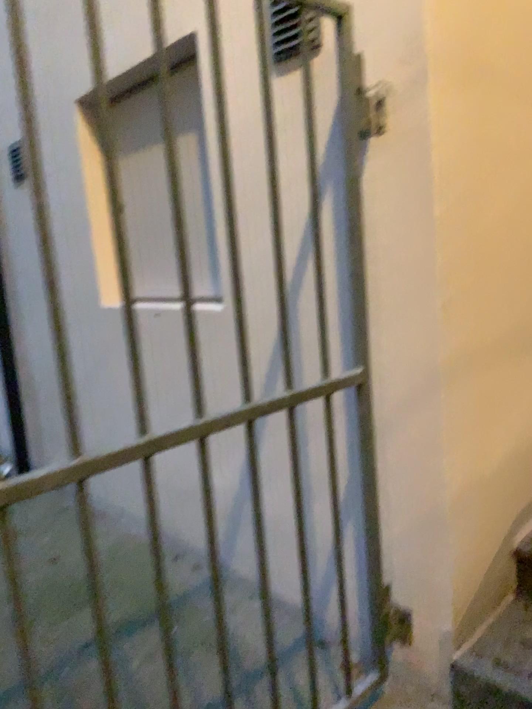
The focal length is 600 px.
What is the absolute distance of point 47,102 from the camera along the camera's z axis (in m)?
2.54

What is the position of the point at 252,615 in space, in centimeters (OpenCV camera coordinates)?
(-4, 84, 187)

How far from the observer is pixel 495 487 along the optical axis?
1.59m

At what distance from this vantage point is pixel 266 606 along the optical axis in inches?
68.9

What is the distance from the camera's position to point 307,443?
1758 mm

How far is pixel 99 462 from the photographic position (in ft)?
3.28

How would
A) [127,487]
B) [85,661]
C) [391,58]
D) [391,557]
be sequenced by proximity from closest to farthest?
1. [391,58]
2. [391,557]
3. [85,661]
4. [127,487]

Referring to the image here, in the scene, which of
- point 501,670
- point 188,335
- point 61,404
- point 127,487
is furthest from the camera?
point 61,404

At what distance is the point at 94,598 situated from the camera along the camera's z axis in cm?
159

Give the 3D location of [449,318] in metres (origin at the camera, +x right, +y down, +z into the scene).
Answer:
(0.45, -0.07, 1.45)

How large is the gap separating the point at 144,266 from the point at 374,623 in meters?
1.55

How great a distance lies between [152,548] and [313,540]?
2.48 feet

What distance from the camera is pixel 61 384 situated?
10.6ft

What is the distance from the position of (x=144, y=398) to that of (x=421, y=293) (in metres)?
1.32

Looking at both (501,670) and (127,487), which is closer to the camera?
(501,670)

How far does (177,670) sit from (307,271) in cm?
121

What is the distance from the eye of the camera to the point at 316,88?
4.83ft

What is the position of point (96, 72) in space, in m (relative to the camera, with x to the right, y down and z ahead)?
(-0.67, -1.09, 2.37)

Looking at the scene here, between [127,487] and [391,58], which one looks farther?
[127,487]

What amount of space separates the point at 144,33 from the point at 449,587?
2020 millimetres

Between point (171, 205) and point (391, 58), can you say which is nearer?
point (171, 205)

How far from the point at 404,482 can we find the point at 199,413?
35.5 inches

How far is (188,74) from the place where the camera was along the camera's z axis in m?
1.77
